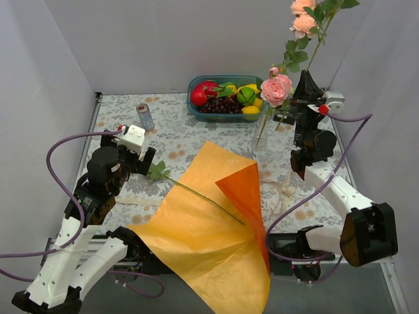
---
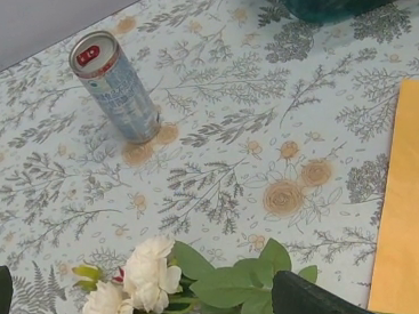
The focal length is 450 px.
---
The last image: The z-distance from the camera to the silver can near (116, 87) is 448 mm.
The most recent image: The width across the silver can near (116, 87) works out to 51 mm.
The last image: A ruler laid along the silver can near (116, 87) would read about 139 mm.
